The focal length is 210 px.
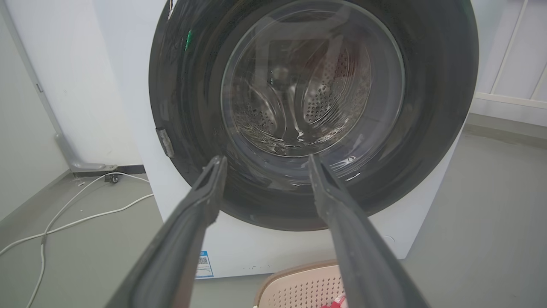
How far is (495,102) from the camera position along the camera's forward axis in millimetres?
1357

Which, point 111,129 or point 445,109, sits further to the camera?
point 111,129

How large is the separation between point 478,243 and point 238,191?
2.587 ft

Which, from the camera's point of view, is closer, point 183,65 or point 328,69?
point 183,65

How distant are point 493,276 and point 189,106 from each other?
0.872 meters

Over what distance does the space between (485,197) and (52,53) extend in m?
1.801

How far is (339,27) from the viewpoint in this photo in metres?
0.311

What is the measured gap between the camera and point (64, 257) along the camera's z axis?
644 millimetres

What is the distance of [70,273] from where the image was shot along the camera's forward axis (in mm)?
595

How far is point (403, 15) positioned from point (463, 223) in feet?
2.581

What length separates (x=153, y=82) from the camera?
11.34 inches

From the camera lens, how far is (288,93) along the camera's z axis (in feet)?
1.251

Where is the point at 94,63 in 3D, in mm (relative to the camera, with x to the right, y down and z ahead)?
(-690, -332, 792)

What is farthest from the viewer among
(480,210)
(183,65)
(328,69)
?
(480,210)

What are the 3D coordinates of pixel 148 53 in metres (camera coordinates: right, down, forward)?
(-0.174, -0.134, 0.293)

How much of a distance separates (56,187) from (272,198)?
1101 mm

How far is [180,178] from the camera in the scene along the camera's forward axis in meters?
0.392

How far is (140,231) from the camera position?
0.736 m

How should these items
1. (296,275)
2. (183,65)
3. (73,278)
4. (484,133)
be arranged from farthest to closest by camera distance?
(484,133) > (73,278) > (296,275) > (183,65)

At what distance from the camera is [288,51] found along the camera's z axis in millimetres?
335

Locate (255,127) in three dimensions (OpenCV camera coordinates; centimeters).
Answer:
(-3.1, -3.9, 39.8)

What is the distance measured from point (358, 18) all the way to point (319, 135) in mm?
211

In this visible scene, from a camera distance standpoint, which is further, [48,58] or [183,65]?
[48,58]
